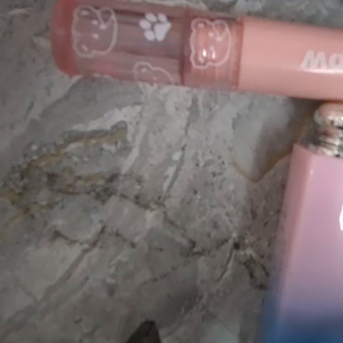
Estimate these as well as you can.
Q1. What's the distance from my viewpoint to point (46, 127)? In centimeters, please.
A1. Estimated at 10.4 centimeters.

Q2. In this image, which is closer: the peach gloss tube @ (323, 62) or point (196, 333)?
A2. The peach gloss tube @ (323, 62) is nearer the lens.

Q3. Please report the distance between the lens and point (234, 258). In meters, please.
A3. I'd say 0.106 meters.

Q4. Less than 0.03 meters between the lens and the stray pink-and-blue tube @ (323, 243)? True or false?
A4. false

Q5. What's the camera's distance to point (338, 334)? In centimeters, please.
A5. Maybe 8.6 centimeters.

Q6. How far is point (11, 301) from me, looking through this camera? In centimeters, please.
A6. The depth is 11.4 centimeters.

